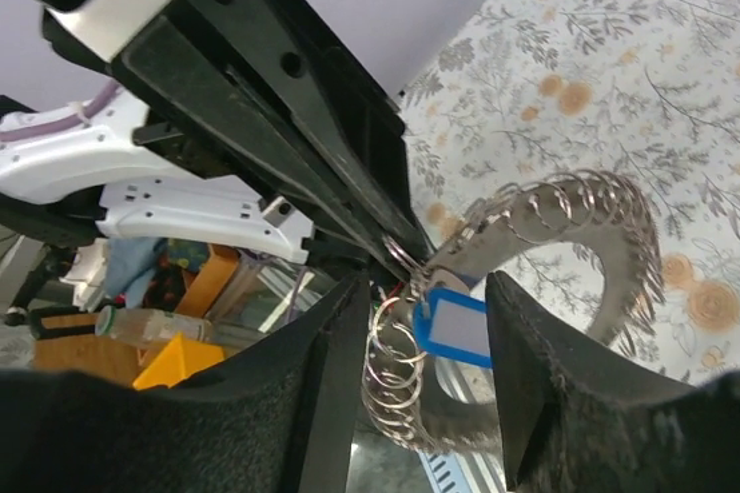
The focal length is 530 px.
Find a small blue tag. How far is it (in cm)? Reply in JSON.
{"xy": [454, 330], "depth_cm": 17.7}
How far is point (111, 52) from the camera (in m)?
0.188
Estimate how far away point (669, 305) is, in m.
0.432
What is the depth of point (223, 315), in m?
0.927
